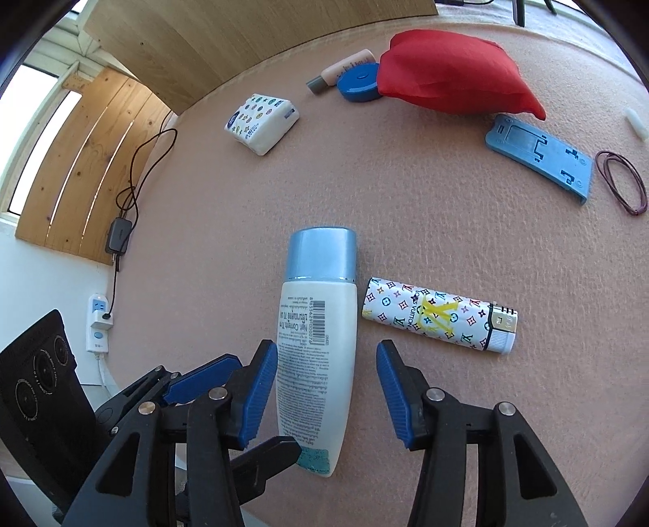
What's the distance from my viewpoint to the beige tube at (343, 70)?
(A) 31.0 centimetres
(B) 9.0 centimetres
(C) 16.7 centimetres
(C)
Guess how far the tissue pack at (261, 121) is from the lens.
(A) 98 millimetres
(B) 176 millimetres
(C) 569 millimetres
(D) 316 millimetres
(B)
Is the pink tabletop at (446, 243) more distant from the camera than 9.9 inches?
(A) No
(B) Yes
(A)
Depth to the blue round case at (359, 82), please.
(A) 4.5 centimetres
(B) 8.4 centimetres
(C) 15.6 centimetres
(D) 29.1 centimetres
(C)
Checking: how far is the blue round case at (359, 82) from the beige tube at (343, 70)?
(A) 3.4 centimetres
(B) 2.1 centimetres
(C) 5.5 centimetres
(A)
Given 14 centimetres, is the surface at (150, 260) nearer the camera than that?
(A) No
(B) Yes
(A)
